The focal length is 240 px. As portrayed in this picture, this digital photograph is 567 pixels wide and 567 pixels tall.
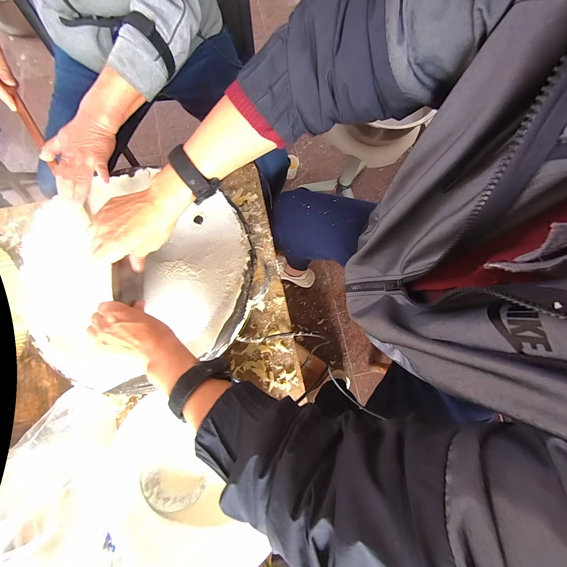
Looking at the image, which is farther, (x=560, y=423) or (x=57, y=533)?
(x=57, y=533)

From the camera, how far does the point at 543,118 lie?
0.386 ft

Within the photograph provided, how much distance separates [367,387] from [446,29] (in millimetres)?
997

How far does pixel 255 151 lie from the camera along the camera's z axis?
28.6 cm

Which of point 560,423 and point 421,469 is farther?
point 421,469

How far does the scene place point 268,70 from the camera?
0.743 feet

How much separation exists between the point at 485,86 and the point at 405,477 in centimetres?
23.7

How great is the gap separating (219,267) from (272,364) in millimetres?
241

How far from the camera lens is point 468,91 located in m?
0.160

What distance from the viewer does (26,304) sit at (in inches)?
15.07

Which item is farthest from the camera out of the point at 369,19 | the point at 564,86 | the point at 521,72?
the point at 369,19

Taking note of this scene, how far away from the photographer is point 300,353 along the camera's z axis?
90.8 centimetres

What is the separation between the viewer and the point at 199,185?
0.919 feet

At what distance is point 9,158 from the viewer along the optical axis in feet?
3.331

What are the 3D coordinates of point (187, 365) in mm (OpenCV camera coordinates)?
(-100, 86, 256)

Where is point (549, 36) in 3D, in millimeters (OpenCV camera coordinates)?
(130, -121, 120)

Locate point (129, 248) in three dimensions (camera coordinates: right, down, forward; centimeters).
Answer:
(-19.1, -4.3, 30.3)

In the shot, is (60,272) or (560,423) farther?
(60,272)

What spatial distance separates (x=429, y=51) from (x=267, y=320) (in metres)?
0.456

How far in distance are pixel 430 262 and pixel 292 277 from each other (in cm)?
69.8

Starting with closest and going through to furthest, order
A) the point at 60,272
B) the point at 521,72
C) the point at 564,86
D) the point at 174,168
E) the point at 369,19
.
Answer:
the point at 564,86 < the point at 521,72 < the point at 369,19 < the point at 174,168 < the point at 60,272

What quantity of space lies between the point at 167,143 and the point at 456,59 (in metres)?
1.301

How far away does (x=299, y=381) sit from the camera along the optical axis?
50.6 cm
